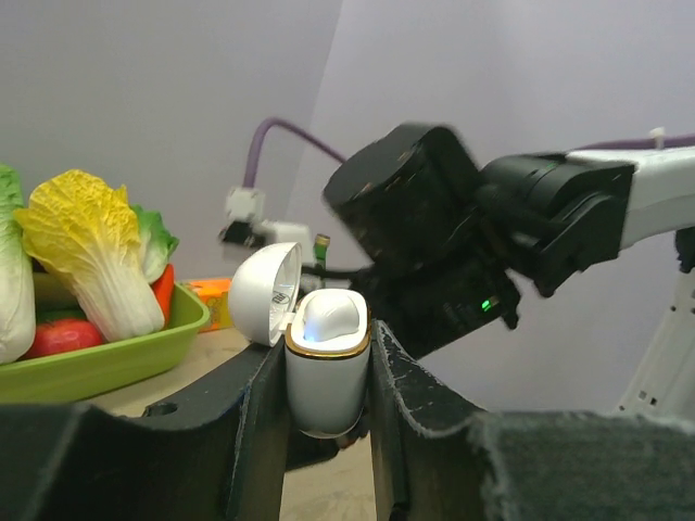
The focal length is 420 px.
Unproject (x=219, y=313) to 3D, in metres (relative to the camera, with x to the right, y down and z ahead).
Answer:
(-0.221, 0.081, 0.693)

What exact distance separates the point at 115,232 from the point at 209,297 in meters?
0.21

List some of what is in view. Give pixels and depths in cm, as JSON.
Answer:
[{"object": "case", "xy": [327, 375], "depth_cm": 10.1}]

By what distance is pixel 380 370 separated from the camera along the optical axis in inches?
3.82

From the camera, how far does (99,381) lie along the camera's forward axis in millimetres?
459

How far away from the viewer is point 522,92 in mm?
732

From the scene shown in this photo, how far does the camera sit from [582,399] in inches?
27.79

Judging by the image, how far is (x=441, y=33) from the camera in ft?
2.65

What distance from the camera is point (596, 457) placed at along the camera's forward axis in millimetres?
32

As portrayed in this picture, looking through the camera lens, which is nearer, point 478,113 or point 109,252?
point 109,252

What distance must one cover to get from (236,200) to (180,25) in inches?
22.70

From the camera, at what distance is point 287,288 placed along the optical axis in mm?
129

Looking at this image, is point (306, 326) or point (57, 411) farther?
point (306, 326)

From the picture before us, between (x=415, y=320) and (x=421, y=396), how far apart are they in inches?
5.89

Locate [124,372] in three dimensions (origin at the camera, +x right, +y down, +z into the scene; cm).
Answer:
(-26.4, 12.5, 48.2)

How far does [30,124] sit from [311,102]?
557 mm

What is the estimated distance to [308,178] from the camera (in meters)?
1.00

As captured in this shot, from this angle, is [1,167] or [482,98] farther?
[482,98]
